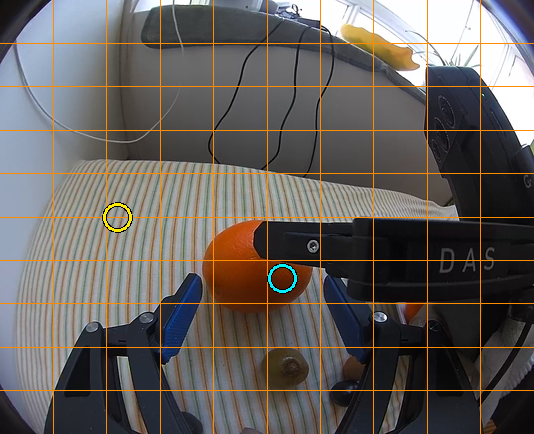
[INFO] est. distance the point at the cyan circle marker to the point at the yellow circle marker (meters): 0.16
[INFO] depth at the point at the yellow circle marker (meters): 0.16
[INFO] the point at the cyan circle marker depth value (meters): 0.12
